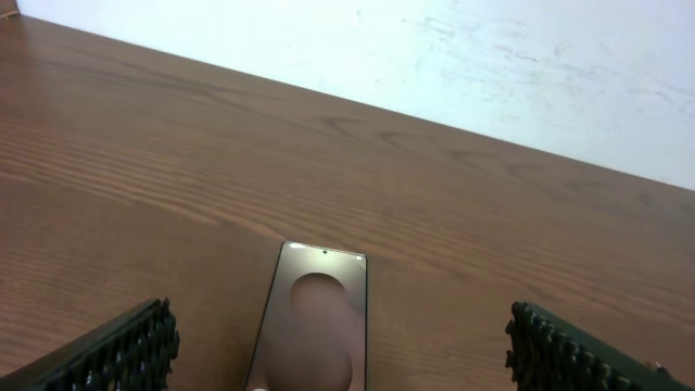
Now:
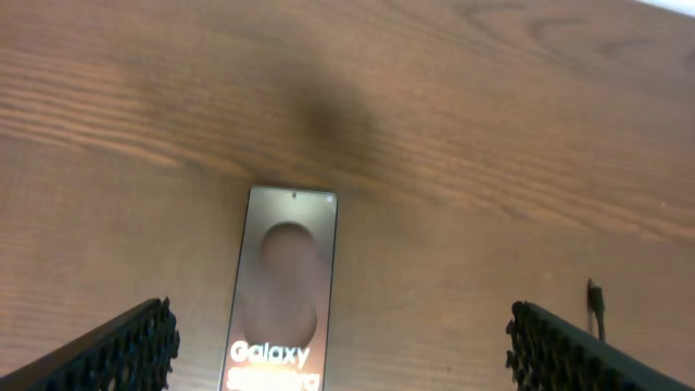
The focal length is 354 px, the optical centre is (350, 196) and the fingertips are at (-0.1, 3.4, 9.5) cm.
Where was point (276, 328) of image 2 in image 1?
[304, 379]
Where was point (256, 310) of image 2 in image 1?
[283, 355]
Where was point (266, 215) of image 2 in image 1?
[297, 264]
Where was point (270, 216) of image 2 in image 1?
[301, 266]
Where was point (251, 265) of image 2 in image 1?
[279, 309]
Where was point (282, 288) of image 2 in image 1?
[313, 333]
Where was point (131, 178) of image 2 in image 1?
[170, 229]
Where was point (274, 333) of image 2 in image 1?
[301, 385]
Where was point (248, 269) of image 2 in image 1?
[275, 313]
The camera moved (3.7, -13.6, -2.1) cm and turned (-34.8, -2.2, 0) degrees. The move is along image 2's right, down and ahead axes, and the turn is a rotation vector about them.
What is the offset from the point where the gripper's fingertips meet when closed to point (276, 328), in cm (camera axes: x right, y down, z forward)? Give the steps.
In image 1: (304, 379)
Lens distortion: small
With the camera's turn undone = (304, 379) rotated by (34.8, 2.2, 0) degrees = (322, 149)
Shift in y = 149 - 328 = -179 px
Pixels from centre = 149 - 196 = -47 px
Depth = (focal length * move down - pixels from centre * move ahead) / shift = (354 * (-13.6) - (-47) * (-2.1)) / (-179) = (-4814.4 - 98.7) / (-179) = -4913.1 / (-179) = 27.4 cm
Right of the camera = (x - centre x) * depth / focal length = (276 - 350) * 27.4 / 354 = -5.7 cm
Down from the camera = (y - centre y) * depth / focal length = (328 - 196) * 27.4 / 354 = 10.2 cm
From the fingertips = (right, down, depth) - fingertips = (-5.7, 10.2, 27.4) - (-0.1, 3.4, 9.5) = (-5.6, 6.8, 17.9) cm
Would the fingertips close on that exact spot? no
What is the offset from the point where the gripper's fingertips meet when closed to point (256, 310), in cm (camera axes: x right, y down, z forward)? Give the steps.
In image 1: (283, 355)
Lens distortion: small
With the camera's turn undone = (283, 355) rotated by (34.8, 2.2, 0) degrees = (302, 129)
Shift in y = 129 - 310 = -181 px
Pixels from centre = 129 - 196 = -67 px
Depth = (focal length * move down - pixels from centre * move ahead) / shift = (354 * (-13.6) - (-67) * (-2.1)) / (-181) = (-4814.4 - 140.7) / (-181) = -4955.1 / (-181) = 27.4 cm
Right of the camera = (x - centre x) * depth / focal length = (256 - 350) * 27.4 / 354 = -7.3 cm
Down from the camera = (y - centre y) * depth / focal length = (310 - 196) * 27.4 / 354 = 8.8 cm
From the fingertips = (right, down, depth) - fingertips = (-7.3, 8.8, 27.4) - (-0.1, 3.4, 9.5) = (-7.2, 5.4, 17.9) cm
Would the fingertips close on that exact spot? no
